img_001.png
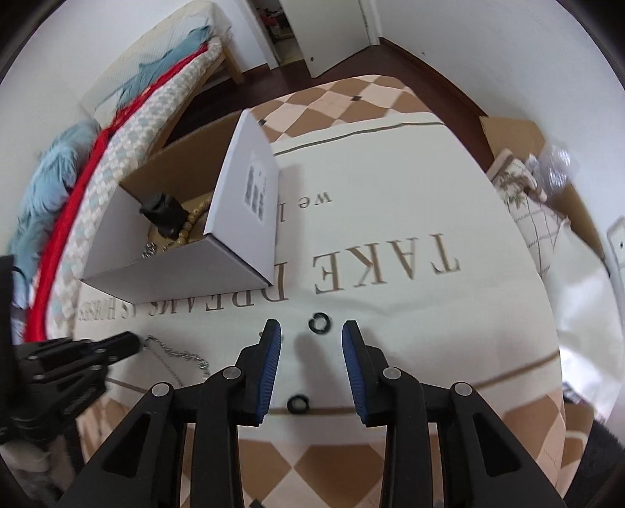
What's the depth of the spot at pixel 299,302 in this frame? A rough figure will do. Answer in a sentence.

It's roughly 0.15 meters from the lens.

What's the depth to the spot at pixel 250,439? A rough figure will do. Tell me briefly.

Estimated at 0.13 meters.

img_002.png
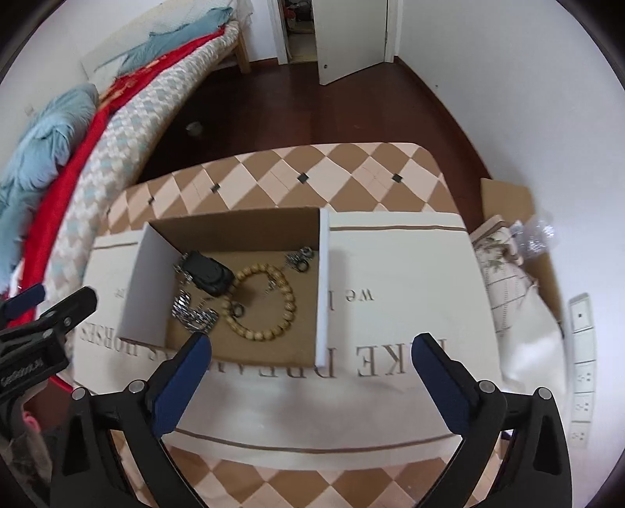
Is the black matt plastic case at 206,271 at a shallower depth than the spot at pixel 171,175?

yes

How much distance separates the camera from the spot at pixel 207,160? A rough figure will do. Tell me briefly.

About 0.99 meters from the camera.

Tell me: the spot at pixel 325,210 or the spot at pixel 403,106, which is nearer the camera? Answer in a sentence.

The spot at pixel 325,210 is the nearer one.

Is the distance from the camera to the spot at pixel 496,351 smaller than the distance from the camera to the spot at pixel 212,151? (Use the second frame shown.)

yes

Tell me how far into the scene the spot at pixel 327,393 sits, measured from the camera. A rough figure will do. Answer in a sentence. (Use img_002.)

The spot at pixel 327,393 sits about 0.19 meters away.

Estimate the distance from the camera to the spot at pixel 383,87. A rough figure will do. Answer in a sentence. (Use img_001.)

The depth is 0.23 meters.

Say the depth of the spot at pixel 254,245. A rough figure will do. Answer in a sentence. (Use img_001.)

The spot at pixel 254,245 sits about 0.14 meters away.

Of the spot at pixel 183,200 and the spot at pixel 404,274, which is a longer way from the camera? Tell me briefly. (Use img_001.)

The spot at pixel 183,200, I'd say.

